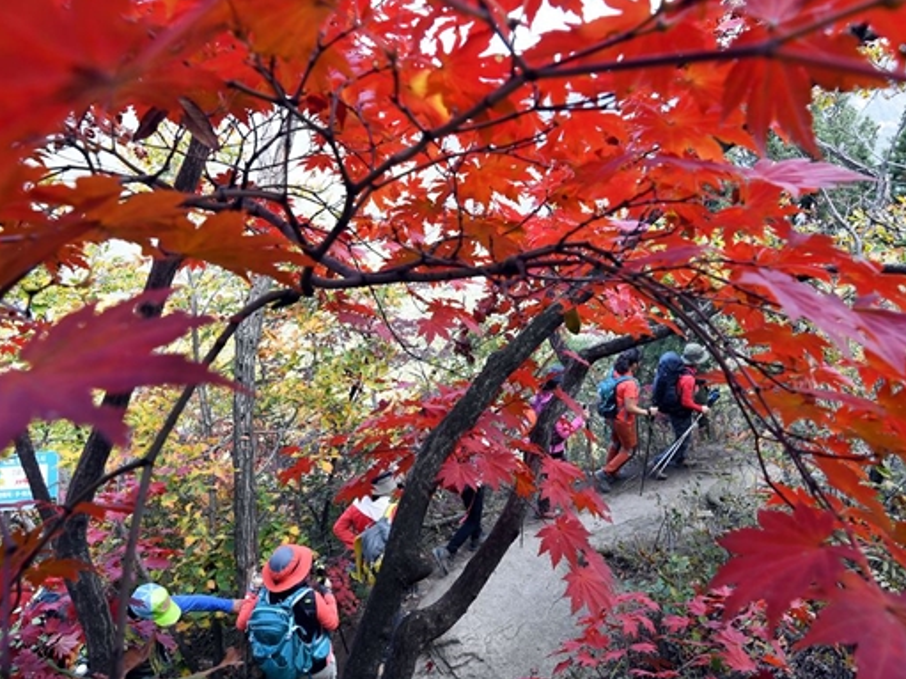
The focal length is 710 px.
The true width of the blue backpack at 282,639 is 35 centimetres.
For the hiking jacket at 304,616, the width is 48 centimetres.
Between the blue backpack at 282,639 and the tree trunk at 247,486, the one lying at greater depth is the tree trunk.
